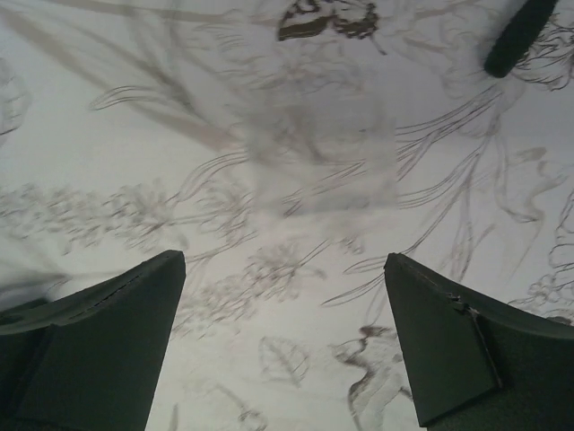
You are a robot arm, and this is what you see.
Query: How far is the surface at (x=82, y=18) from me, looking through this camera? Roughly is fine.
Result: 202 millimeters from the camera.
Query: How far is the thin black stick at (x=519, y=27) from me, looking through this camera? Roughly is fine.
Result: 201 millimeters from the camera.
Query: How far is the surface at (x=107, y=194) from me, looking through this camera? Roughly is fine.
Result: 227 millimeters from the camera.
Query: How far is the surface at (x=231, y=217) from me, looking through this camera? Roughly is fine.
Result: 234 millimeters from the camera.
